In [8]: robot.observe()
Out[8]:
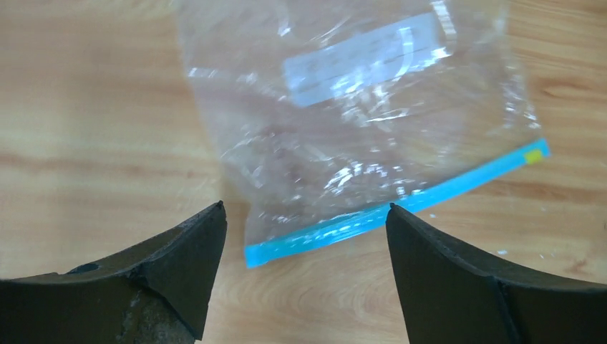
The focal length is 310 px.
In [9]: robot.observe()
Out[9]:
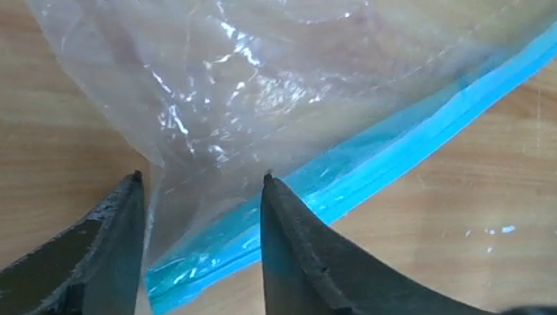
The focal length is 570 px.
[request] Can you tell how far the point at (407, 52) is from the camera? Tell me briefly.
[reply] Maybe 7.8 inches.
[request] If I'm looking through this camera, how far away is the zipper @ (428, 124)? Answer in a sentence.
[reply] The depth is 7.4 inches.
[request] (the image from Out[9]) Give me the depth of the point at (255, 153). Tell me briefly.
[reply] Roughly 6.6 inches.
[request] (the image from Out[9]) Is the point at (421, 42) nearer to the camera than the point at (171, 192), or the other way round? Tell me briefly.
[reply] Closer: the point at (171, 192)
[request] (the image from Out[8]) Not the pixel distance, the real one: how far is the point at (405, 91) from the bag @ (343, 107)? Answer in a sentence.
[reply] They're about 2.1 inches apart.
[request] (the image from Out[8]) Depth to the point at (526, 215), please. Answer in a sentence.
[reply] I'd estimate 10.3 inches.
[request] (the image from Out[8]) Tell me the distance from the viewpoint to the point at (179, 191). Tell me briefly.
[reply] 8.8 inches or so.
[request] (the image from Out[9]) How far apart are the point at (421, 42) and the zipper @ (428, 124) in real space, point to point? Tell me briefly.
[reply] ~1.3 inches
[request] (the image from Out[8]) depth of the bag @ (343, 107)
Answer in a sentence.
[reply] Its depth is about 9.6 inches.
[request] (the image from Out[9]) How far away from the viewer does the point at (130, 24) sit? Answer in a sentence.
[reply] The point at (130, 24) sits about 5.4 inches away.
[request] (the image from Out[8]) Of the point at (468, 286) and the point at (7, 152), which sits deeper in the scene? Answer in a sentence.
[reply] The point at (7, 152) is farther.
